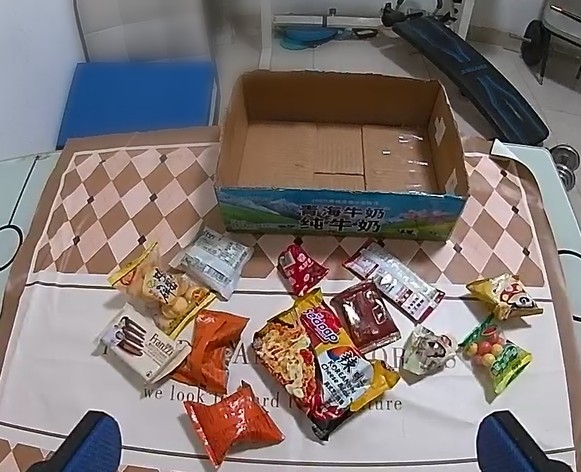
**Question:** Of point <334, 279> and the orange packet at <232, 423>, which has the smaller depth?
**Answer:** The orange packet at <232, 423> sits closer.

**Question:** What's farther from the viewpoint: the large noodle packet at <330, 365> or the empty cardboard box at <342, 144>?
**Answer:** The empty cardboard box is farther.

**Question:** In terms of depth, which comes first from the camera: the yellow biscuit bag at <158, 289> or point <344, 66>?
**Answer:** Going with the yellow biscuit bag at <158, 289>.

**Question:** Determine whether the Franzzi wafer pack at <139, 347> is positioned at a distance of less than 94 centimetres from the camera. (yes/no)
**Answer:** Yes.

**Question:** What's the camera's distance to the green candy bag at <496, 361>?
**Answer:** I'd estimate 47.4 centimetres.

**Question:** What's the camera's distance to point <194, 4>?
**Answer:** It's 109.3 centimetres away.

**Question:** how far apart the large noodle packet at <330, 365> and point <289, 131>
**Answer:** ~41.7 centimetres

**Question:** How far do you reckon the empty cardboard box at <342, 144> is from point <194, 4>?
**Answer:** Best guess: 73.0 centimetres.

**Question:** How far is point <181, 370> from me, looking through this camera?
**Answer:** 50.3 centimetres, roughly.

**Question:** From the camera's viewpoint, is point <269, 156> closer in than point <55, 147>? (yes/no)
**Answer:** Yes.

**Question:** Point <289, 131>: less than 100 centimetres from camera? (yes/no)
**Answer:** Yes.

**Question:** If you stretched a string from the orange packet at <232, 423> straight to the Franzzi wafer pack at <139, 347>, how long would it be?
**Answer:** Best guess: 15.5 centimetres.

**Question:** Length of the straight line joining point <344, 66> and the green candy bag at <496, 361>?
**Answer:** About 187.6 centimetres apart.

